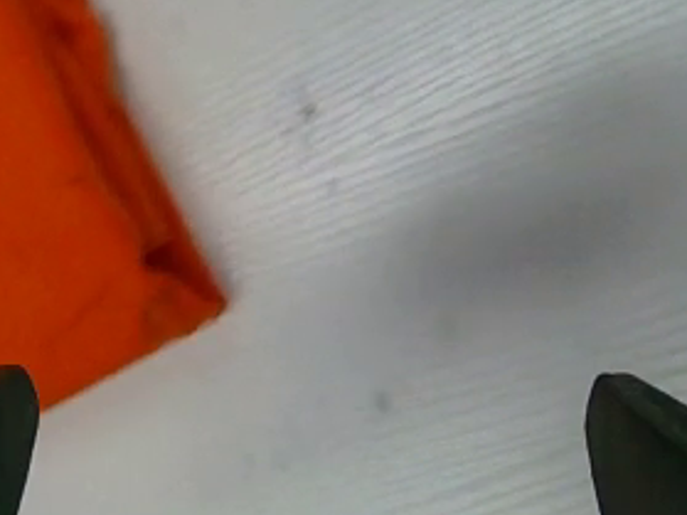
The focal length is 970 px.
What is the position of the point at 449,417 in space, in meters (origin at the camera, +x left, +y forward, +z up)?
(-0.030, 0.274, -0.046)

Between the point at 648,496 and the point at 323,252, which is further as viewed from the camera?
the point at 323,252

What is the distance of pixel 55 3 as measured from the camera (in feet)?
0.875

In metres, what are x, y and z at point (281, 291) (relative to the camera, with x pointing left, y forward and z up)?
(0.018, 0.280, -0.010)

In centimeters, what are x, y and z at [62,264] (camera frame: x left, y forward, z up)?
(7.6, 26.2, -0.2)

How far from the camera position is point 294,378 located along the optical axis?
0.284 meters

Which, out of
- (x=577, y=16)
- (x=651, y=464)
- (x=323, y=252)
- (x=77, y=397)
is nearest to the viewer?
(x=651, y=464)

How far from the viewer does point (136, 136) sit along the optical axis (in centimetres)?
28.0

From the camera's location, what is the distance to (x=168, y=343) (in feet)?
0.960

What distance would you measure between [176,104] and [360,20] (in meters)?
0.059

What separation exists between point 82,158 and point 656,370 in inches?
6.43

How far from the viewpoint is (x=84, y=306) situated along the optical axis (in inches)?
10.37

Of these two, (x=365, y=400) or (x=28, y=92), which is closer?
(x=28, y=92)

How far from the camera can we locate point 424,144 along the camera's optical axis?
10.36 inches

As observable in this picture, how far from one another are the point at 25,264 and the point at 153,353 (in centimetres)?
4.3

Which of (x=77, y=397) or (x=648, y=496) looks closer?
(x=648, y=496)

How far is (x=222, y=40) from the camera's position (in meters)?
0.273

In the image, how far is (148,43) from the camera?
0.913ft

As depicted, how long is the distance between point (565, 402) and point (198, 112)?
0.132 metres

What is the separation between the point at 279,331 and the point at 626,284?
0.099 metres

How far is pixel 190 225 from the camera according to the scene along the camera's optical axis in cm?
28.4

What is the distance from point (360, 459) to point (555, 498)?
0.057 m

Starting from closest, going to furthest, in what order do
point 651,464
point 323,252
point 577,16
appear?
1. point 651,464
2. point 577,16
3. point 323,252
